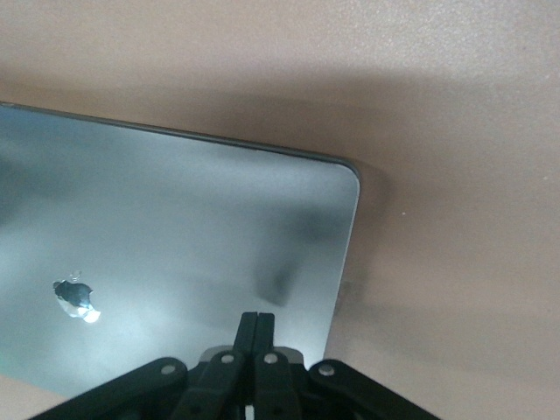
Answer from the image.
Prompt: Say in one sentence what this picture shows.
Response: A closed grey laptop with a shiny apple logo lies on a plain beige surface, with a black gripper at the bottom edge of the view.

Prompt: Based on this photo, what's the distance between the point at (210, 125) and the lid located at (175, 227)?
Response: about 2.1 in

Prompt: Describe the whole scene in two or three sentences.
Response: A grey laptop with rounded corners and a reflective apple logo lies on a smooth beige surface, extending out of view on the left. Part of a black gripper with visible screws reaches in from the bottom, overlapping the laptop's edge. Soft shadows fall on the surface around the laptop, and the rest of the surface is mostly bare.

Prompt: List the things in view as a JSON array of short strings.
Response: ["grey laptop", "apple logo", "black gripper", "beige surface"]

